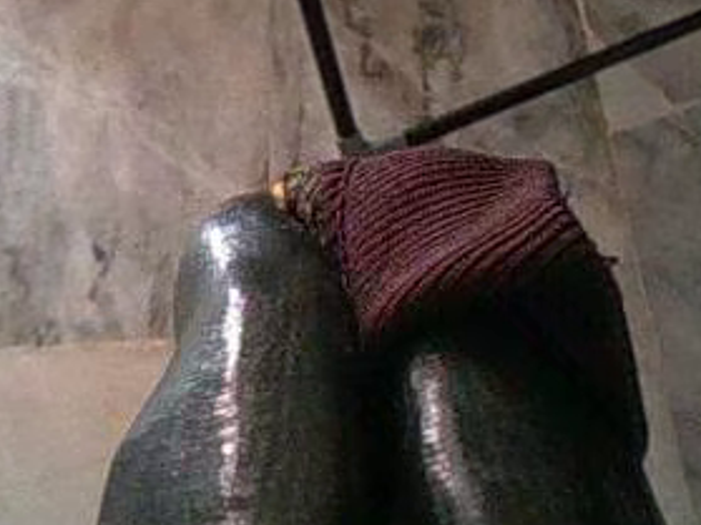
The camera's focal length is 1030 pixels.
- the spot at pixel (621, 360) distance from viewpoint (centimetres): 7.1
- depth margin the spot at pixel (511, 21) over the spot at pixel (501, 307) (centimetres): 85.8
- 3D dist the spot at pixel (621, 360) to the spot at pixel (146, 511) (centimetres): 3.3
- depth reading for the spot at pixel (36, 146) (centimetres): 90.1
